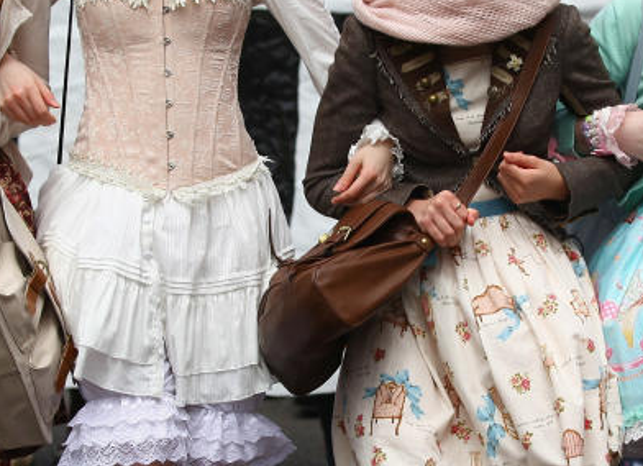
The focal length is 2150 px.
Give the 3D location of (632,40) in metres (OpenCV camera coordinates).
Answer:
(0.62, -0.39, 4.31)

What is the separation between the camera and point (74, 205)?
437 centimetres

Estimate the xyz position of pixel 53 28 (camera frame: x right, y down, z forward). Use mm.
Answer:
(-921, -702, 7459)

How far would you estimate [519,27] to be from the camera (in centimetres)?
402

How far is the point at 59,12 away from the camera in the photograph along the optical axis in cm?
734

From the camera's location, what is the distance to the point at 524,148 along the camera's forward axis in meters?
4.06

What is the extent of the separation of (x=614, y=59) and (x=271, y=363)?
94cm

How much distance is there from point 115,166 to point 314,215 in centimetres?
302

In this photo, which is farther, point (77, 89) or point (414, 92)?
point (77, 89)

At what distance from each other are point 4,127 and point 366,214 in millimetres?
867

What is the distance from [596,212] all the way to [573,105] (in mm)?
283

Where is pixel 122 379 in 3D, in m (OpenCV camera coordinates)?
(-0.39, 0.29, 4.27)

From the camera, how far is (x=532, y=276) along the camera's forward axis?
4005mm

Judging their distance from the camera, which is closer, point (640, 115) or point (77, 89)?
point (640, 115)

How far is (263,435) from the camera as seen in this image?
438 cm

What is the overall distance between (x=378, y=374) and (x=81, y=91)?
141 inches

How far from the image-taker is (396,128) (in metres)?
4.08

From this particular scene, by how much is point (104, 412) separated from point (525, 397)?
0.88 metres

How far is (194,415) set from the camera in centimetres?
433

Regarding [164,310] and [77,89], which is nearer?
[164,310]

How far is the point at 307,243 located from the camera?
24.1 feet
